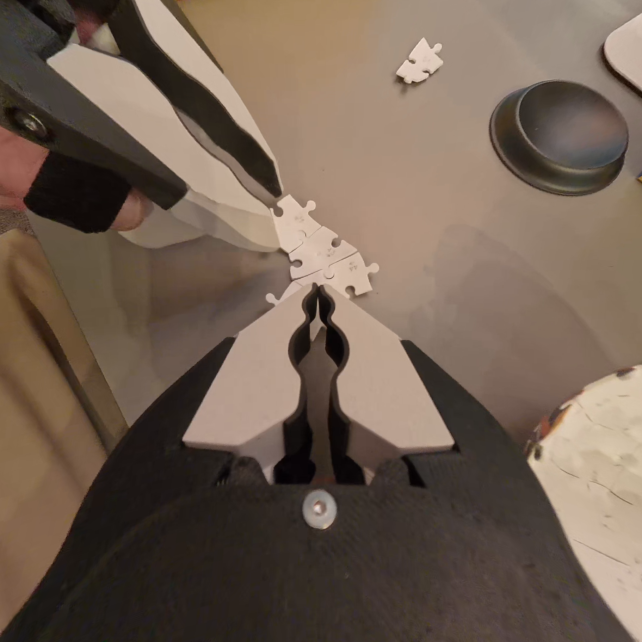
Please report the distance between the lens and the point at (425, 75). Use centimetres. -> 19.9 centimetres
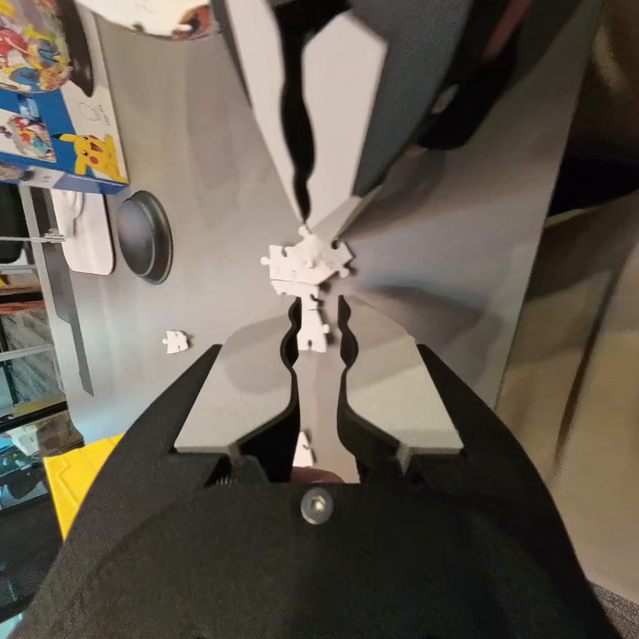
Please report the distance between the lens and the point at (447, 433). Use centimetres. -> 6.5 centimetres
